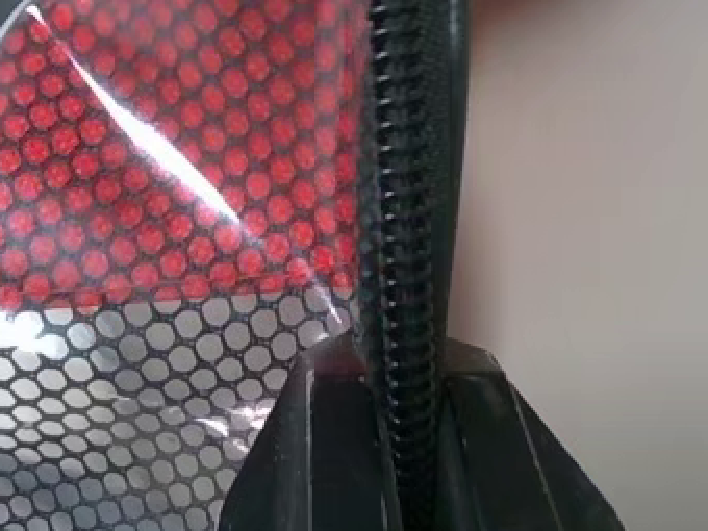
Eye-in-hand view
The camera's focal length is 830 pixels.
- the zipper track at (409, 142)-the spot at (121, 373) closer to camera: The zipper track at (409, 142)
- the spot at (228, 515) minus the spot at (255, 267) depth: -4.3 cm
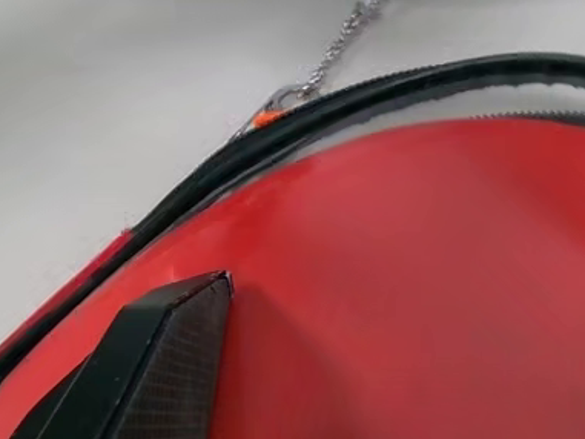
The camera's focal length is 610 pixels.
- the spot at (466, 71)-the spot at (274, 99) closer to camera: The spot at (466, 71)
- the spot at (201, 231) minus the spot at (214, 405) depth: 2.0 cm
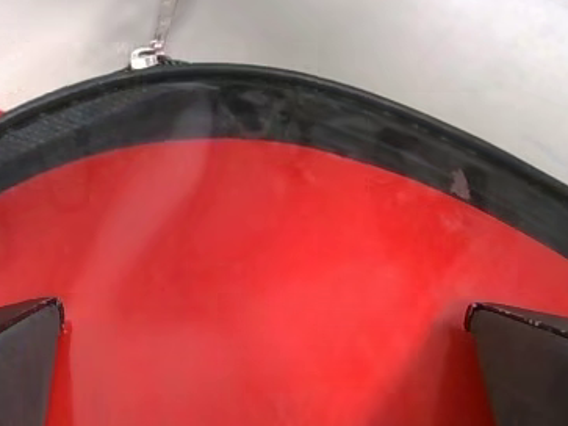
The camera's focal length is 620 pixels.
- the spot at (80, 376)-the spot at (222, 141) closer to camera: The spot at (80, 376)
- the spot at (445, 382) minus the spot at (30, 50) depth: -4.3 cm
